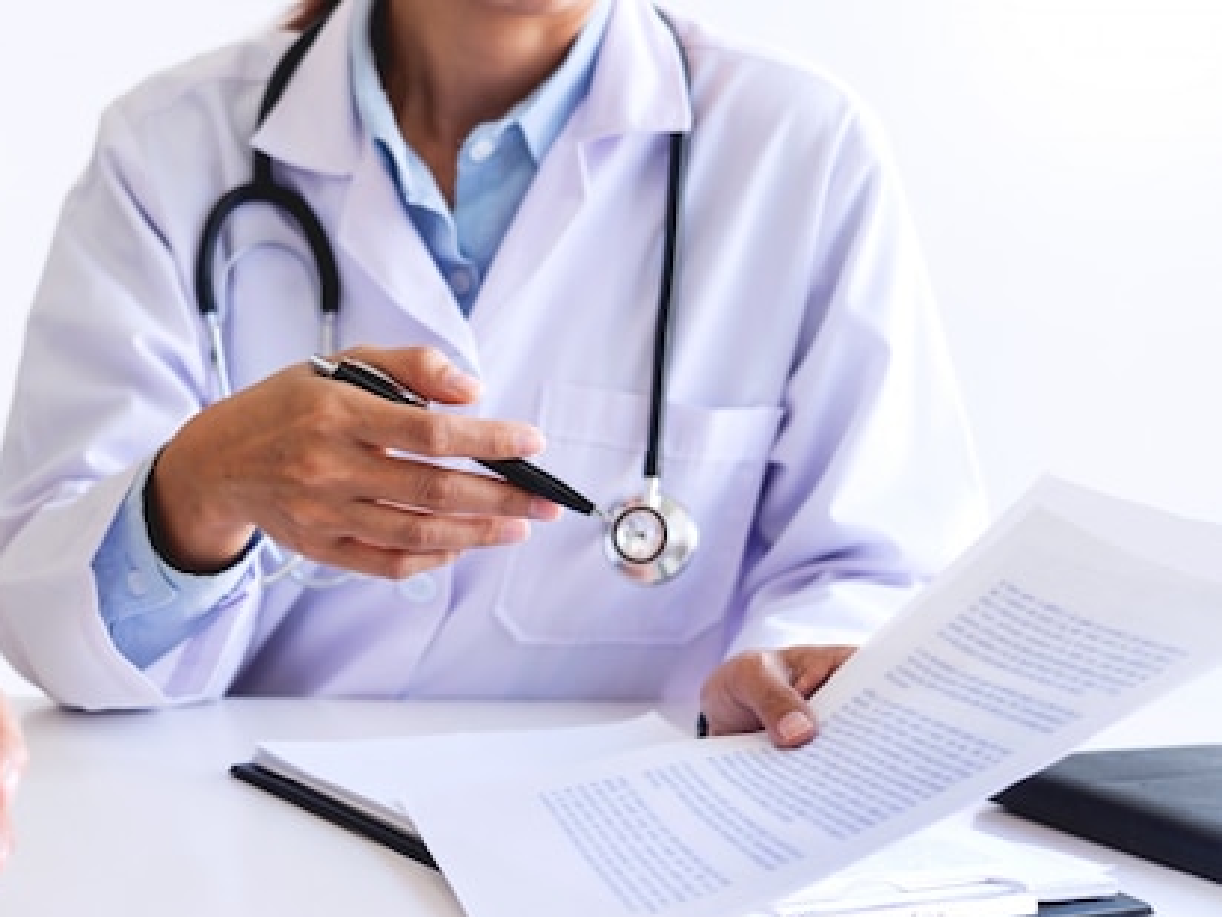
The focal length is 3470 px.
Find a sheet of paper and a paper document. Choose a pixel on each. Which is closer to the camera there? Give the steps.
Sheet of paper: at (446, 758), depth ≈ 143.0 cm
Paper document: at (805, 915), depth ≈ 122.1 cm
Comparison: 122.1 < 143.0
Closer: paper document
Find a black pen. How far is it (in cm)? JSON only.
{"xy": [502, 467], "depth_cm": 137.5}
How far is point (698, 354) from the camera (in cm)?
166.0
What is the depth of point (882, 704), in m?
1.35
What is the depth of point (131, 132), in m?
1.71
